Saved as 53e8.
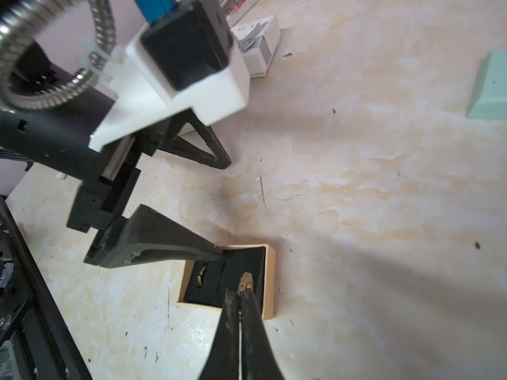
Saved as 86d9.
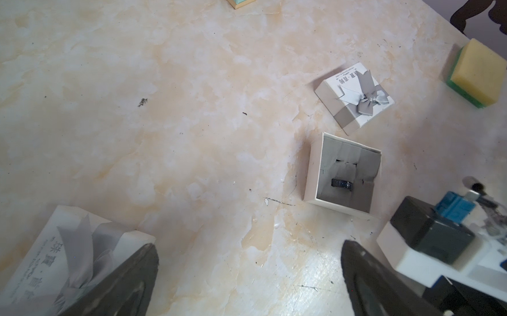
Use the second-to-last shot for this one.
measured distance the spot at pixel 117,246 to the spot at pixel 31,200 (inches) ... 19.0
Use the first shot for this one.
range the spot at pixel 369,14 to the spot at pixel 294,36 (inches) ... 3.7
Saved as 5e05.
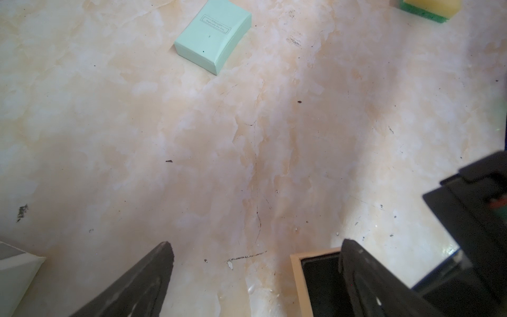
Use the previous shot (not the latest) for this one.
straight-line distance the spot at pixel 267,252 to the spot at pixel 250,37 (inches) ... 10.7
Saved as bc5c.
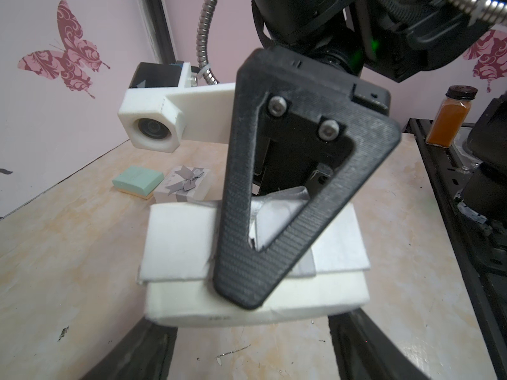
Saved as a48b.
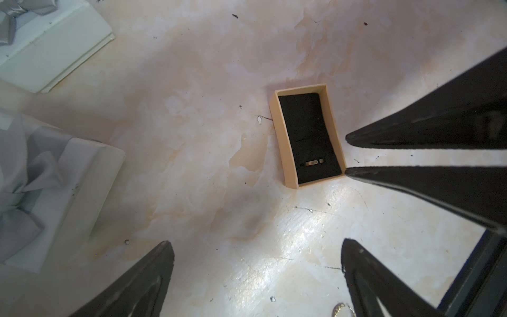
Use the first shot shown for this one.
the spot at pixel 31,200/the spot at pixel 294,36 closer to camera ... spot at pixel 294,36
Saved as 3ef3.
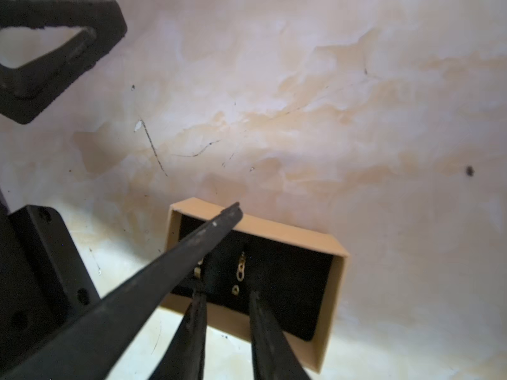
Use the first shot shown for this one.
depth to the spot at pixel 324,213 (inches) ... 7.5
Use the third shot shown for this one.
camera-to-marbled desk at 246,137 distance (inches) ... 7.2
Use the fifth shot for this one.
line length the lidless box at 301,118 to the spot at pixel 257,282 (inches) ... 5.4
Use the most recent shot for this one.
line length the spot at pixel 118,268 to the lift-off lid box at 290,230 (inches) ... 4.3
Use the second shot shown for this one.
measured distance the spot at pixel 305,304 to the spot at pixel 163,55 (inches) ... 12.3
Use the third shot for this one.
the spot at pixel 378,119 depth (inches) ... 8.0
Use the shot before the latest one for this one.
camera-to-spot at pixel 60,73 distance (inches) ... 5.5
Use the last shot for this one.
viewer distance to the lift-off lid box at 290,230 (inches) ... 4.2
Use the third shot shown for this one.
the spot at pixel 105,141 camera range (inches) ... 6.7
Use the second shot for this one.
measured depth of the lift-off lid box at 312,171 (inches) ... 8.8
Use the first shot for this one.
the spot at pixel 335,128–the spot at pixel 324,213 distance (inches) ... 3.4
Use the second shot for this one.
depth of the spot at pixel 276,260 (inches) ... 8.0
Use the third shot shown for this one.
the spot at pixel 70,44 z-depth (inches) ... 7.6
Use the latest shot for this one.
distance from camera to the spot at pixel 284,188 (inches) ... 4.5
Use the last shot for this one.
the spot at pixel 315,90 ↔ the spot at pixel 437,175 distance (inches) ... 2.6
